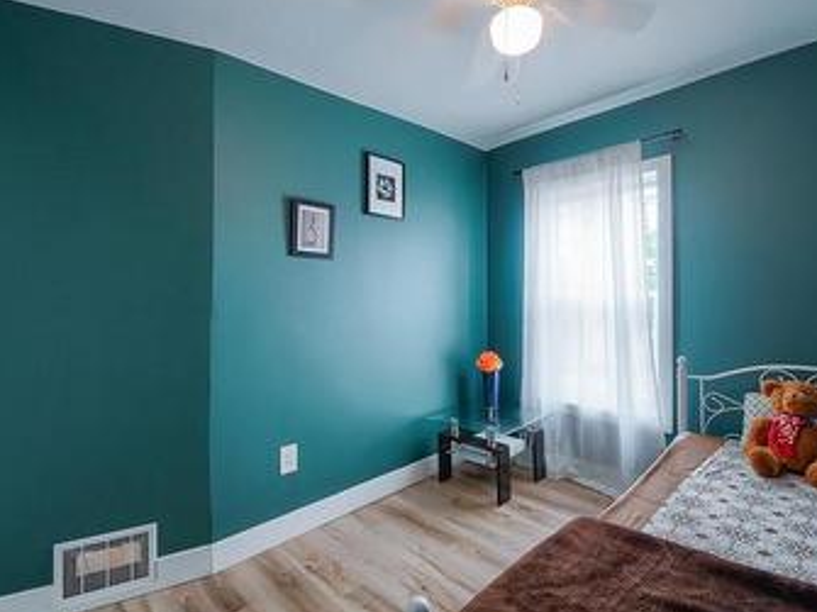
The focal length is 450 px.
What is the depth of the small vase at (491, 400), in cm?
297.7
